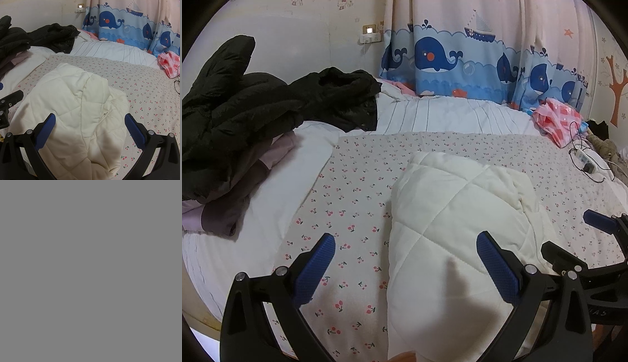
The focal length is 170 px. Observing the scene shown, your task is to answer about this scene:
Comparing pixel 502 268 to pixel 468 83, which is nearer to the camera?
pixel 502 268

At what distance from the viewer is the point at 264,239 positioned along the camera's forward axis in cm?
21.7

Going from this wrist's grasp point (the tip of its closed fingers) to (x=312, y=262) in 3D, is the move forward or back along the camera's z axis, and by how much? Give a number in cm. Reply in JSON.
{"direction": "back", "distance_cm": 5.7}

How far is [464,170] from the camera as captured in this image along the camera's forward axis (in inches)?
8.81

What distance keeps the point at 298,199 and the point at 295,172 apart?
2.79 inches

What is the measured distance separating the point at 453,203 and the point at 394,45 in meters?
1.083

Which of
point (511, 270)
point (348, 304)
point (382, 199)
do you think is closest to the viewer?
point (511, 270)

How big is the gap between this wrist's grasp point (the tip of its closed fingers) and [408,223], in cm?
5.8

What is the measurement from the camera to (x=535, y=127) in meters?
0.672

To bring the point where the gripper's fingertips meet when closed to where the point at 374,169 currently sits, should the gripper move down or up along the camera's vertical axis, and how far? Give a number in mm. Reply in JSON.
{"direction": "up", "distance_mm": 79}

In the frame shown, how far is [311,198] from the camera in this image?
35.3 centimetres

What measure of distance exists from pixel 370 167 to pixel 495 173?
0.327 metres

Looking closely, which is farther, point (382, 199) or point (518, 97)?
point (518, 97)

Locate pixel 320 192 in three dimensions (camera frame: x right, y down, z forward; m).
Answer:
(-0.204, 0.015, 0.373)

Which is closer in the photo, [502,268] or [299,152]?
[502,268]

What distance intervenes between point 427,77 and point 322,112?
0.650 metres

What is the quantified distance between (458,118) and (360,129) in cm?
44.8

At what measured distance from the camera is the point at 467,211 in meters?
0.171

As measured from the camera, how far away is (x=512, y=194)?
0.183 meters

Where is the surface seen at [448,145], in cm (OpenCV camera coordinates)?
(14.6, -14.0, 56.9)

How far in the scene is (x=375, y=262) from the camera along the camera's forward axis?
0.252 meters

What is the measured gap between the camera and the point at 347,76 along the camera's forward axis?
1.984ft

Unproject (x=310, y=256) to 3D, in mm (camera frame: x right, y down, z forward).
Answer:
(-52, 38, 76)

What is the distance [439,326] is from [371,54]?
132.6 centimetres

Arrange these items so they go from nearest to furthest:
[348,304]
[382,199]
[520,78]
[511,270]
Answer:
[511,270] < [348,304] < [382,199] < [520,78]

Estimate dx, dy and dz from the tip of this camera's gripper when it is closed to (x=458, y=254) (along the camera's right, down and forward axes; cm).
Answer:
(4.8, 2.8, 1.2)

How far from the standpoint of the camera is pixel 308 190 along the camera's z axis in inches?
14.06
